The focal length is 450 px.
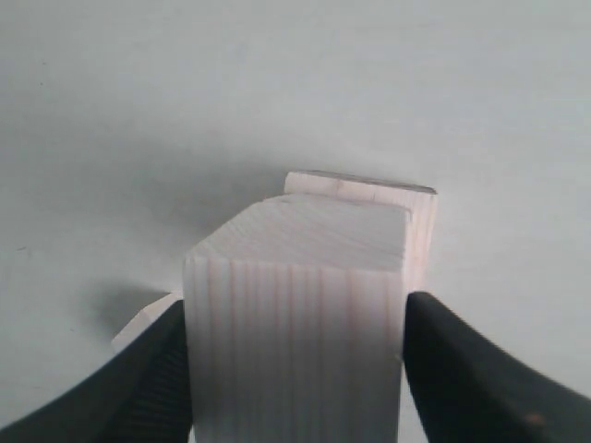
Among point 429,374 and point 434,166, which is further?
point 434,166

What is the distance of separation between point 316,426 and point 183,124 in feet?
0.931

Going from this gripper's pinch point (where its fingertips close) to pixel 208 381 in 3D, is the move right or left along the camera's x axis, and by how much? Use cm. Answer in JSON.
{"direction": "left", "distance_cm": 2.1}

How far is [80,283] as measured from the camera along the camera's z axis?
37.9cm

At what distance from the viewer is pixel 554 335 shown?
292mm

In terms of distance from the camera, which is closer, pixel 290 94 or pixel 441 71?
pixel 441 71

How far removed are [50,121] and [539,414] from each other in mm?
399

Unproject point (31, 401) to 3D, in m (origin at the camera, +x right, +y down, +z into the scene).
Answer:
(-0.230, 0.173, 0.402)

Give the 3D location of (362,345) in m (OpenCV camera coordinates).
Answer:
(0.014, 0.029, 0.094)

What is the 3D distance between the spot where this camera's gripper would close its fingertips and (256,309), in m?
0.028

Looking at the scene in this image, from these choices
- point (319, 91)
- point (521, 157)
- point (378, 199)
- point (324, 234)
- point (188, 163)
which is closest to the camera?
point (324, 234)

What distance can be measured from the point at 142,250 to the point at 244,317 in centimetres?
28.7

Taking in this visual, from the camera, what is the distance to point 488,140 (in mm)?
293

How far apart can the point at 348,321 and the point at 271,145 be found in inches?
9.70

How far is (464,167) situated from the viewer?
29.8cm

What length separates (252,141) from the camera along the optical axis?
0.333m

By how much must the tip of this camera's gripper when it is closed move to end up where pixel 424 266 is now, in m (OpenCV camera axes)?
(0.065, -0.002, 0.115)

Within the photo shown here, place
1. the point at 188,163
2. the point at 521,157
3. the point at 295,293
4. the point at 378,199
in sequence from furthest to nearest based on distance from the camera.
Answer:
the point at 188,163, the point at 521,157, the point at 378,199, the point at 295,293

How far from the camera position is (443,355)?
0.092 metres

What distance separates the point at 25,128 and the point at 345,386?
38.2 cm

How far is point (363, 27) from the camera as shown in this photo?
307 mm

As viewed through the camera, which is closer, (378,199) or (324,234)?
(324,234)

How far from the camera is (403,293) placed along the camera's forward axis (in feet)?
0.304

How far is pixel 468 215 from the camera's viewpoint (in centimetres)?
30.0

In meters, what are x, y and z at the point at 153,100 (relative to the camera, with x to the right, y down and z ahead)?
(-0.107, -0.079, 0.350)

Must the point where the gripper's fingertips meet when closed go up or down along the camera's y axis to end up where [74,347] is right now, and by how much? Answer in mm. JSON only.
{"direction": "down", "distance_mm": 87}

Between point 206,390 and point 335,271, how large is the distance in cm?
4.0
